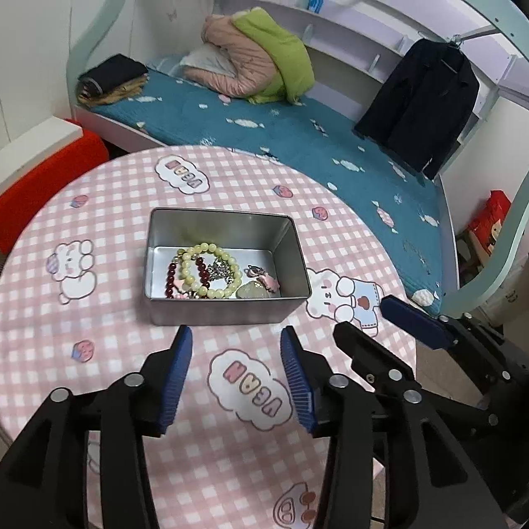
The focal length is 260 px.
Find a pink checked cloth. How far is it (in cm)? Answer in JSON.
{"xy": [111, 333], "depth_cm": 22.8}
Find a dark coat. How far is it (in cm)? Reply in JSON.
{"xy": [423, 100], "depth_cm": 84.5}
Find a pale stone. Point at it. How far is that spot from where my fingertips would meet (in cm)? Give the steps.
Where the fingertips would meet: at (235, 334), depth ~ 13.1 cm
Pale stone: at (252, 289), depth ~ 27.7 cm
Forward = object depth - fingertip depth = 27.7 - 13.1 = 14.6 cm
Right of the fingertips ~ 1.9 cm
Down from the fingertips ~ -1.0 cm
Distance = sqrt(forward**2 + right**2 + down**2) = sqrt(14.6**2 + 1.9**2 + (-1.0)**2) = 14.8 cm
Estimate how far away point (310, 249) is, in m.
0.337
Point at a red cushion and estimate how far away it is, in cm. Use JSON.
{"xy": [44, 179], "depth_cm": 79.3}
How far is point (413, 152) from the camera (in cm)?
109.8
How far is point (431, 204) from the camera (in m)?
1.074
